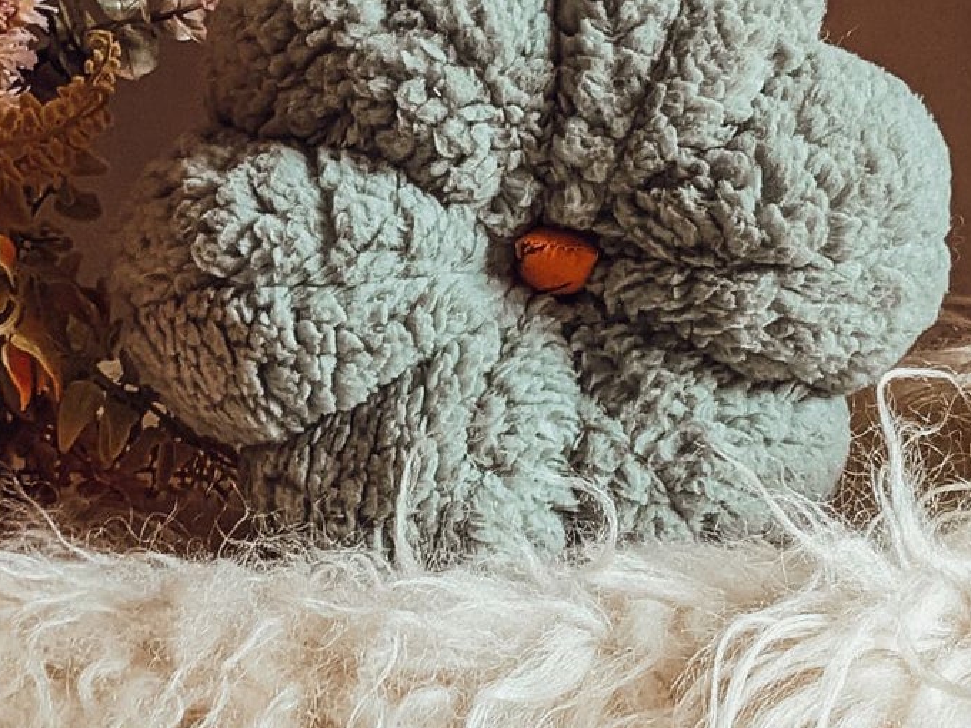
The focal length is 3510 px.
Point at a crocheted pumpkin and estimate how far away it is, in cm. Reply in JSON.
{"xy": [531, 216], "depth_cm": 87.6}
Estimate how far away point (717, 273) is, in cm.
87.1
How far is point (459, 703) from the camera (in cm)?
75.4
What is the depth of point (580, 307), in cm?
88.5
